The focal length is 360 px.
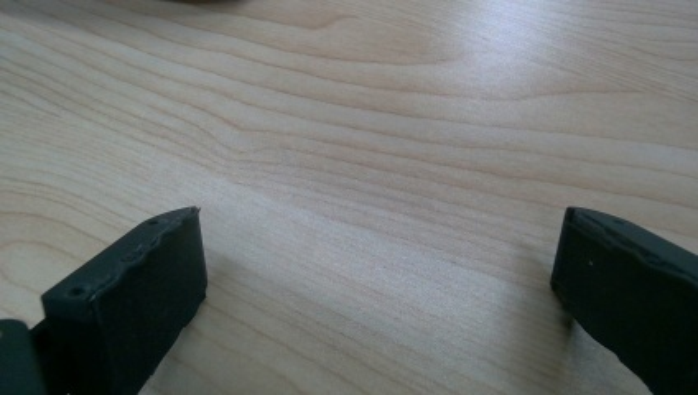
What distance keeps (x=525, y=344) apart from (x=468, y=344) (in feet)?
0.048

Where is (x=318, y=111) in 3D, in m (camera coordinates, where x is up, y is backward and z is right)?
(0.030, -0.123, -0.010)

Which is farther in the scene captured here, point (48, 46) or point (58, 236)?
point (48, 46)

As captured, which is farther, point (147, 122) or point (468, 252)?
point (147, 122)

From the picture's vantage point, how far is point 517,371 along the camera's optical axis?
0.086 m

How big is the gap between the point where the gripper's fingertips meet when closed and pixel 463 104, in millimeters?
51

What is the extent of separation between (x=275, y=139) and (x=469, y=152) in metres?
0.063

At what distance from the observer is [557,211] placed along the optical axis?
106 millimetres

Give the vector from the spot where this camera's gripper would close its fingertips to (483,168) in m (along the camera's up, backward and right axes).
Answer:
(0.016, 0.000, 0.034)

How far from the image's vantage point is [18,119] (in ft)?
0.397

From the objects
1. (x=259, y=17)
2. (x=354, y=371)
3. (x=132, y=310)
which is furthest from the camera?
(x=259, y=17)

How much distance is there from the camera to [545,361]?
0.087m

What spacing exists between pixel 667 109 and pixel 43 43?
0.232 m

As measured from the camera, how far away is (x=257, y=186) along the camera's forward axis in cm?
11.0

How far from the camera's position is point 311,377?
0.281 feet

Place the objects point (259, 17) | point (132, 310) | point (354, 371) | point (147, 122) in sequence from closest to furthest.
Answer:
point (132, 310), point (354, 371), point (147, 122), point (259, 17)

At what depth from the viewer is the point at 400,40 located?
139mm

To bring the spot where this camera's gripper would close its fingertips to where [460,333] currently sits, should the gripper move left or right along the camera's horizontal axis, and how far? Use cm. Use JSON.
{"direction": "right", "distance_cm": 1.9}

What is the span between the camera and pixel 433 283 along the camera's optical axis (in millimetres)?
96

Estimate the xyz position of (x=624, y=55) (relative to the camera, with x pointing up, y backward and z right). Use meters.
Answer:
(0.055, -0.136, 0.106)

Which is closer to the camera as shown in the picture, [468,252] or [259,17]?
[468,252]

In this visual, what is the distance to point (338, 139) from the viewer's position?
0.386ft

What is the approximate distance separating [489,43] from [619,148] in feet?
0.196

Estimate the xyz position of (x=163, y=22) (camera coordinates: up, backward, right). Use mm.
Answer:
(71, -144, -75)

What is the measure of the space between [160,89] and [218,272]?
74mm

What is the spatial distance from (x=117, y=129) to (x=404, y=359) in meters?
0.115

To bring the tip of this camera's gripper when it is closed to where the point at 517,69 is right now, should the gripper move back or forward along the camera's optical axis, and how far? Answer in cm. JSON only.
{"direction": "forward", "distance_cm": 2.0}
